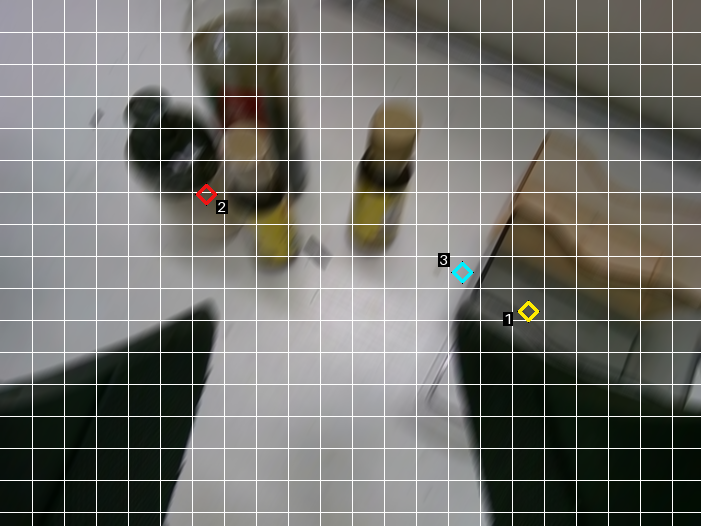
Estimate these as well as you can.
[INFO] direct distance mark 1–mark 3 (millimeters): 65
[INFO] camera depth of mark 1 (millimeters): 371
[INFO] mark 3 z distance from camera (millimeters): 379
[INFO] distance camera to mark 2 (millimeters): 307
